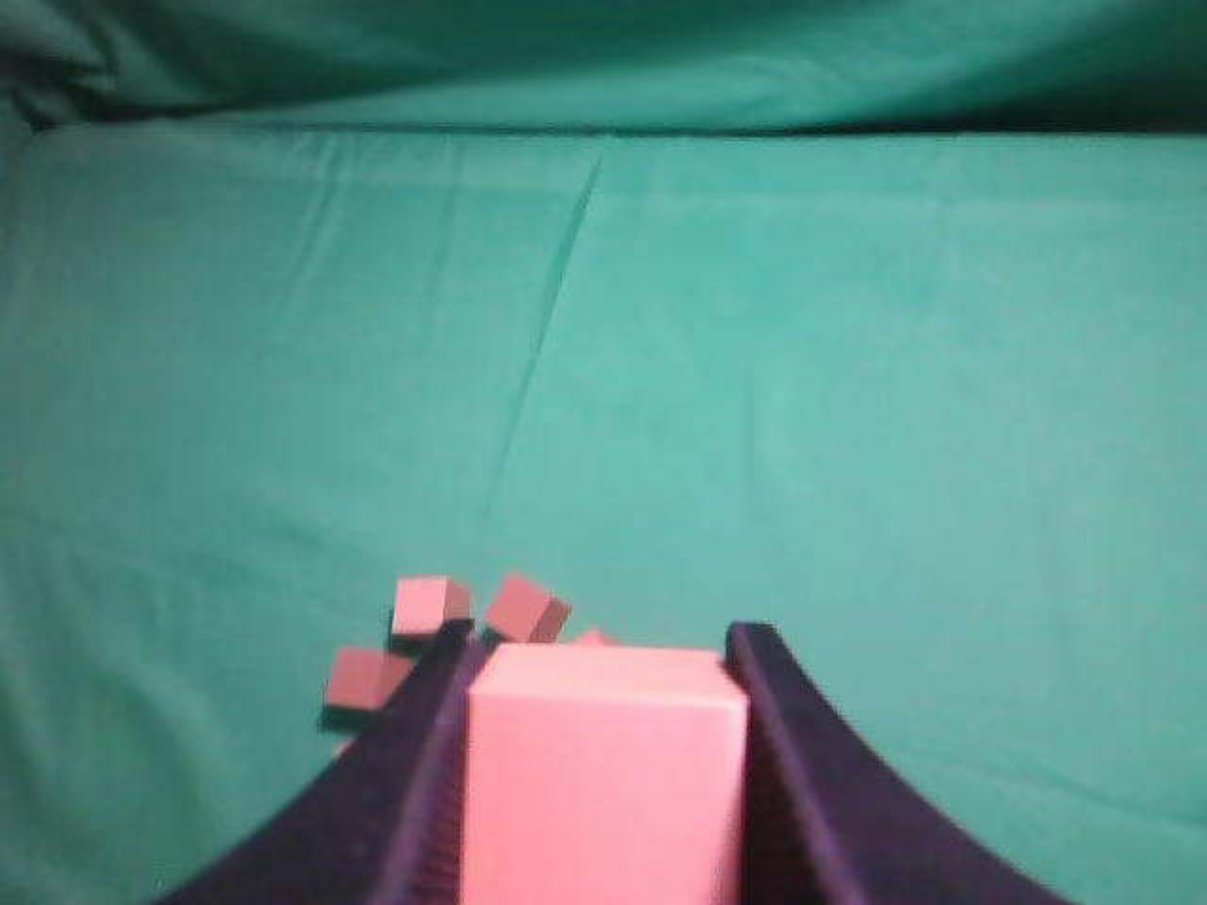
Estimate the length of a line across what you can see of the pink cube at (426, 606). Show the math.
True size ~ 4.2 cm
Edges: (395, 606), (470, 606)
Size in the image = 470 - 395 = 75 px
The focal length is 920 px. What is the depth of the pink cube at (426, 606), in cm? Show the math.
Distance = focal length * true size / size in the image = 920 * 4.2 / 75 = 51.5 cm
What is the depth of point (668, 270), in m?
0.59
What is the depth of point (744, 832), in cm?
8.8
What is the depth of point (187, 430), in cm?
67.6
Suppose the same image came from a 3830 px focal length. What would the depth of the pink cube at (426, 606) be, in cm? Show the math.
Distance = focal length * true size / size in the image = 3830 * 4.2 / 75 = 214.5 cm
